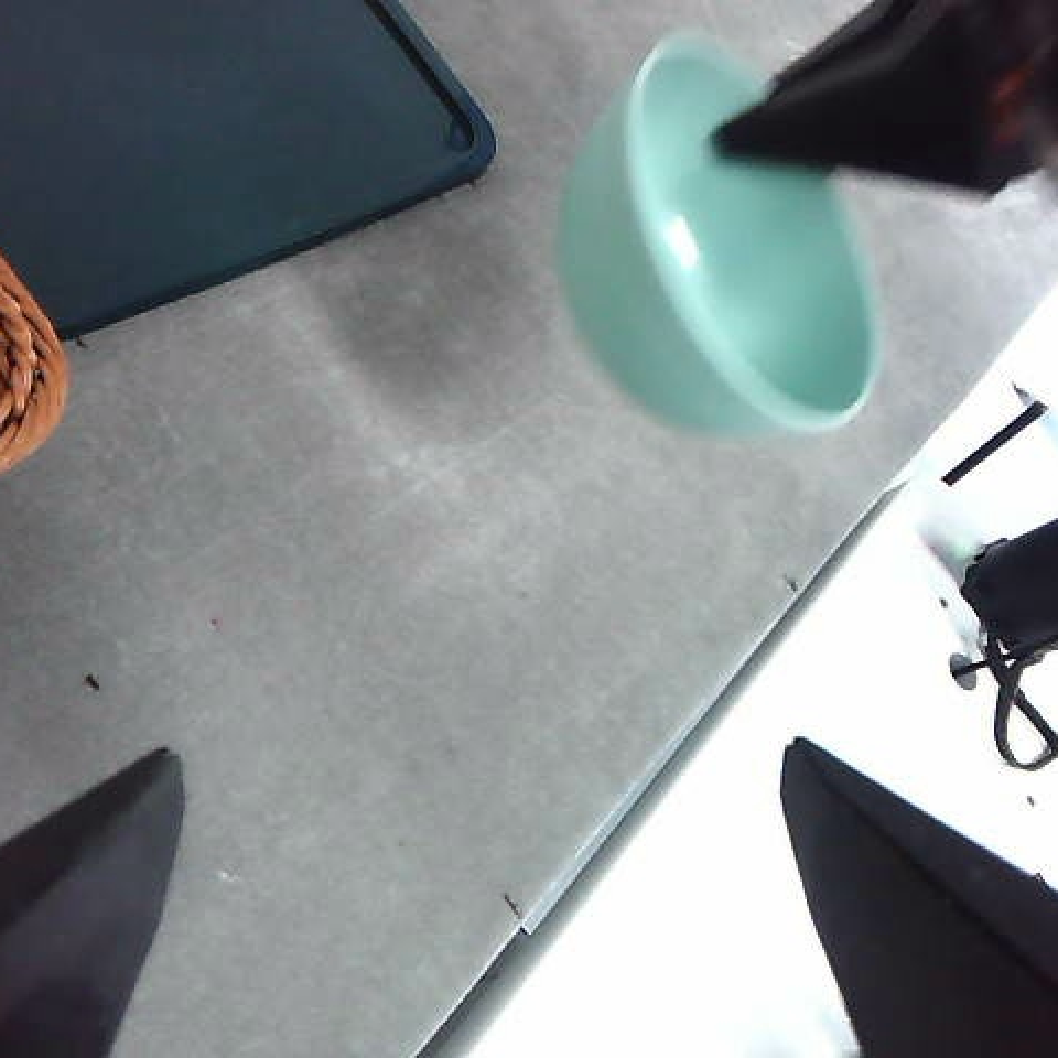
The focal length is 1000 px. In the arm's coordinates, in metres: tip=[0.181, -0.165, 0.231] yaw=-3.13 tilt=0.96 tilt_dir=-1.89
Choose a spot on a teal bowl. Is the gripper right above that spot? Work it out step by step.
Teal bowl: at (713, 270)
Going straight down, the gripper lands at: (178, 976)
Offset right in the picture ≈ 0.143 m
Offset up in the picture ≈ 0.237 m
Picture right, in the arm's axes = (cos(yaw), sin(yaw)) = (cos(-3.13), sin(-3.13)) = (-1.000, -0.012)
Picture up, in the arm's axes = (-sin(yaw), cos(yaw)) = (0.012, -1.000)
Move = offset right × picture right + offset up × picture up = 0.143 × (-1.000, -0.012) + 0.237 × (0.012, -1.000) = (-0.140, -0.239) m
Goal = tip + move = (0.181, -0.165) + (-0.140, -0.239) = (0.041, -0.404) m
Length of the move = √((-0.140)² + (-0.239)²) = 0.277 m
Lined up (within 0.02 m)? 0.277 ≥ 0.02, so no
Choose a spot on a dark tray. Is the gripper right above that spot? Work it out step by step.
Dark tray: at (144, 153)
Going straight down, the gripper lands at: (178, 976)
Offset right in the picture ≈ -0.060 m
Offset up in the picture ≈ 0.292 m
Picture right, in the arm's axes = (cos(yaw), sin(yaw)) = (cos(-3.13), sin(-3.13)) = (-1.000, -0.012)
Picture up, in the arm's axes = (-sin(yaw), cos(yaw)) = (0.012, -1.000)
Move = offset right × picture right + offset up × picture up = -0.060 × (-1.000, -0.012) + 0.292 × (0.012, -1.000) = (0.064, -0.291) m
Goal = tip + move = (0.181, -0.165) + (0.064, -0.291) = (0.245, -0.456) m
Length of the move = √(0.064² + (-0.291)²) = 0.298 m
Lined up (within 0.02 m)? 0.298 ≥ 0.02, so no
